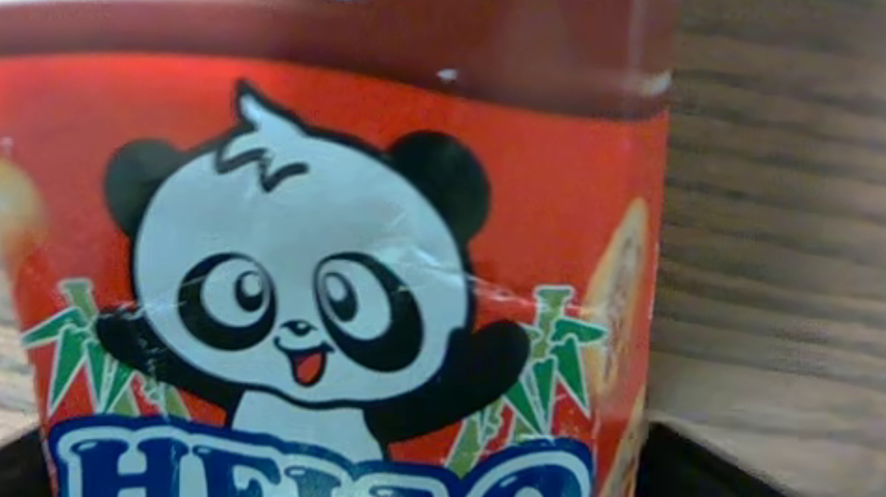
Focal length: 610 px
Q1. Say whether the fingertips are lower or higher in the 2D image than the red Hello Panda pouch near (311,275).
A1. lower

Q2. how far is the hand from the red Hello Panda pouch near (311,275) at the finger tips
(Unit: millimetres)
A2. approximately 54 millimeters

